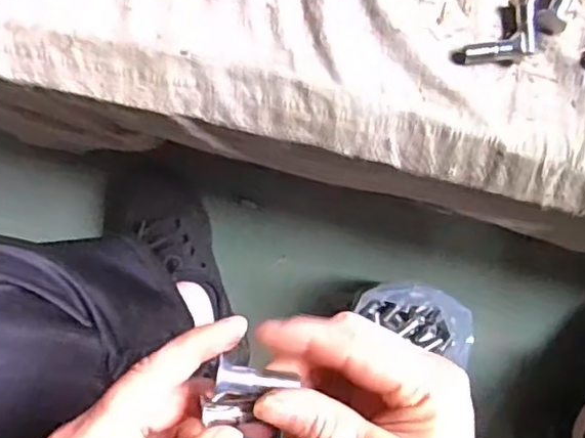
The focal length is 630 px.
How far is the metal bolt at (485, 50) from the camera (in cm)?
39.5
